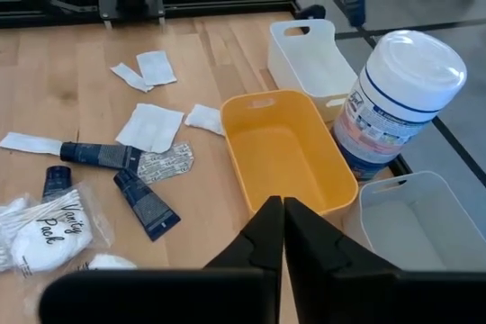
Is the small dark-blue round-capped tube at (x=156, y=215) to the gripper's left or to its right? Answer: Left.
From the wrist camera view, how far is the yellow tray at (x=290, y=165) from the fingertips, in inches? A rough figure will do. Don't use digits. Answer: Fourteen inches.
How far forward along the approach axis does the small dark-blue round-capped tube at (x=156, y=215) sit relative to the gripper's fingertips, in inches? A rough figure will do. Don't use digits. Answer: Ten inches.
